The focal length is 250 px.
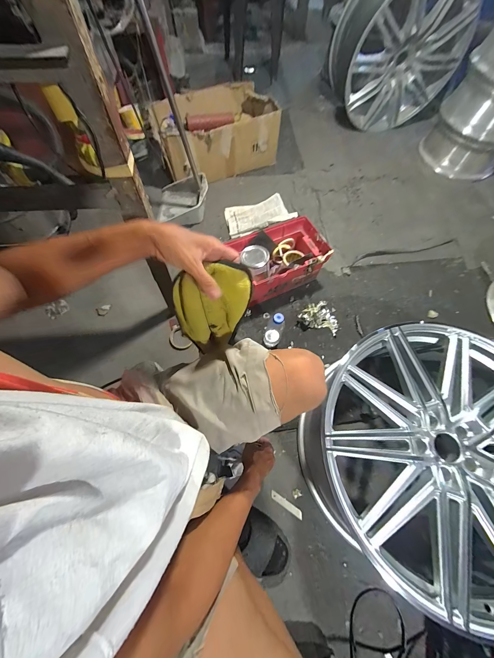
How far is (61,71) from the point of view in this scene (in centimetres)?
35.1

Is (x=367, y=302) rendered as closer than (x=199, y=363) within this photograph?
No

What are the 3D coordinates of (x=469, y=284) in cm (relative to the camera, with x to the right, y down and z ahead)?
(89.6, -18.1, 100.2)

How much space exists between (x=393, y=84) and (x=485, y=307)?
3.951ft

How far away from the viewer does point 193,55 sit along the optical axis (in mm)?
1674

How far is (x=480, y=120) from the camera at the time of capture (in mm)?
1112

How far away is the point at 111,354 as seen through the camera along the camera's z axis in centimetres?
88.6

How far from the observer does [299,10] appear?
1.822 m

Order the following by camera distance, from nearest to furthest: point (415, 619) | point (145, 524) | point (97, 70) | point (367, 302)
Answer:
point (145, 524) < point (97, 70) < point (415, 619) < point (367, 302)

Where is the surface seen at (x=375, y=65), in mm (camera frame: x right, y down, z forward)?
(615, -1259, 1187)

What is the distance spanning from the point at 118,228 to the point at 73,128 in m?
0.261

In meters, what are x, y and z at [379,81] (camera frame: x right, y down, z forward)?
(0.645, -1.203, 1.210)

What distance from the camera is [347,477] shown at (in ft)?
2.380

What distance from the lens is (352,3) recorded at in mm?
1138

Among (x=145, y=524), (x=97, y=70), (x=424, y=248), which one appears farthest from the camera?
(x=424, y=248)

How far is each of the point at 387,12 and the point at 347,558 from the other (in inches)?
76.52

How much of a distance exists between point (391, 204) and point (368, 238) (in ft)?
0.838

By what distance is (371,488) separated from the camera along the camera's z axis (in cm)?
70.2

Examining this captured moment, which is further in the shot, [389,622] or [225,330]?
[389,622]

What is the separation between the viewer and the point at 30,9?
0.315 m

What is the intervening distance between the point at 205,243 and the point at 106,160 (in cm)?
28.6

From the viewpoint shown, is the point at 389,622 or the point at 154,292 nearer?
the point at 389,622

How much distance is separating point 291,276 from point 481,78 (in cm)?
123.1
